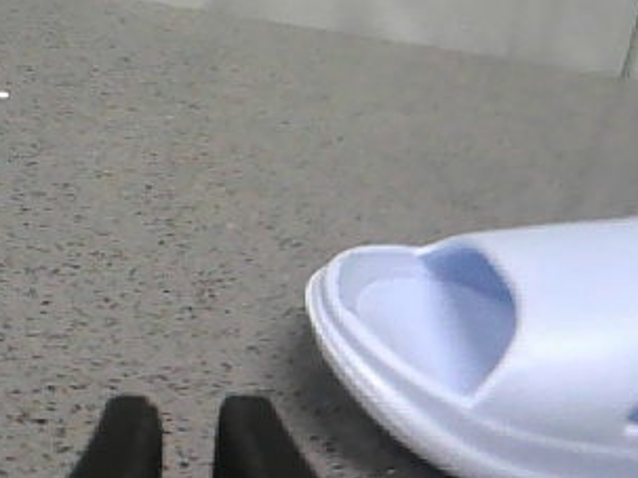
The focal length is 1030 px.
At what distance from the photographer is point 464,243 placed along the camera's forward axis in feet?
1.019

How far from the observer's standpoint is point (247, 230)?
369 millimetres

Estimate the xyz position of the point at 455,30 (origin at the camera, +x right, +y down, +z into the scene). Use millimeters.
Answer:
(83, -128, 645)

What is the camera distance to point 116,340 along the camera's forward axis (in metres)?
0.289

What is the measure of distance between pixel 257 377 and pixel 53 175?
13.1 centimetres

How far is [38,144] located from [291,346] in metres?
0.150

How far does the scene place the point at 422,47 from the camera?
25.26 inches

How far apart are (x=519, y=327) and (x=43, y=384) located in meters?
0.120

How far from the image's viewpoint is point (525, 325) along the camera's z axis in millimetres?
263

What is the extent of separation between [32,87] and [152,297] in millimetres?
176

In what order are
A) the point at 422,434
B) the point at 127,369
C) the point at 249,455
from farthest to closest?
1. the point at 127,369
2. the point at 422,434
3. the point at 249,455

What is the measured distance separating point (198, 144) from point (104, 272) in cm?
12.3

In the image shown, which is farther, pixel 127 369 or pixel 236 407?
pixel 127 369

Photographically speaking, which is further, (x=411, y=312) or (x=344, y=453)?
(x=411, y=312)

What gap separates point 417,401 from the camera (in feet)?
0.828

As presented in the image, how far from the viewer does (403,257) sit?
0.319 m

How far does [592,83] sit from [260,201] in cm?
32.1

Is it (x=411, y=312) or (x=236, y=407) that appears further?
(x=411, y=312)

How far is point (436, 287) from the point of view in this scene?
312 millimetres

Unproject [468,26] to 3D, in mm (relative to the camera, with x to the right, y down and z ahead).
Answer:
(91, -130, 645)

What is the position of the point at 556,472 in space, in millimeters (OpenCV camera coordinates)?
(55, 55, 258)

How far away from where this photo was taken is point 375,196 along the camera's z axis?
1.381 feet

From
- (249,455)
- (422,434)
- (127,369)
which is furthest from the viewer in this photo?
(127,369)
